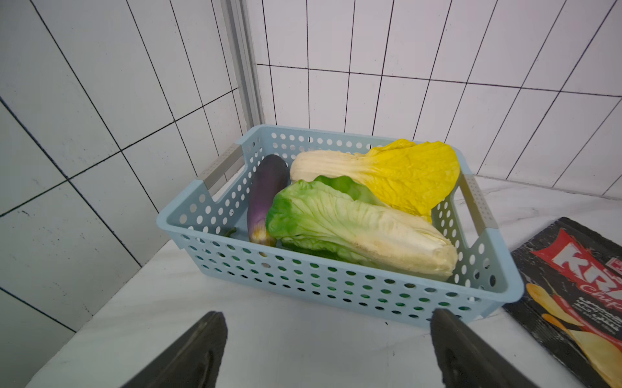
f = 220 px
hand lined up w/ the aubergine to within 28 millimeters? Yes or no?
No.
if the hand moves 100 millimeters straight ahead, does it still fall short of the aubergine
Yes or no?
Yes.
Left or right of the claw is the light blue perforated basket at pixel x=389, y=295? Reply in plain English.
For alignment with the light blue perforated basket, the direction of travel is right.
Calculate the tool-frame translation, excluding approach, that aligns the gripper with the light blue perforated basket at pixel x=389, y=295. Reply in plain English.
The sideways and vertical offset from the gripper's axis to the light blue perforated basket at pixel x=389, y=295 is 56 millimeters to the right and 57 millimeters down.
